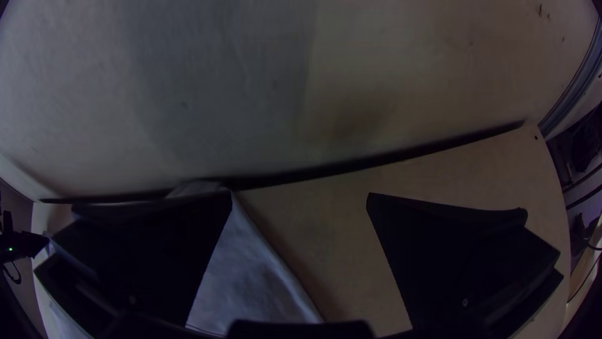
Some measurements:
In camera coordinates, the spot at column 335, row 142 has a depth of 15 cm.
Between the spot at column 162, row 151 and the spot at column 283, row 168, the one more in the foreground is the spot at column 162, row 151.
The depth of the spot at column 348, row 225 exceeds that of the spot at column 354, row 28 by 7 cm.
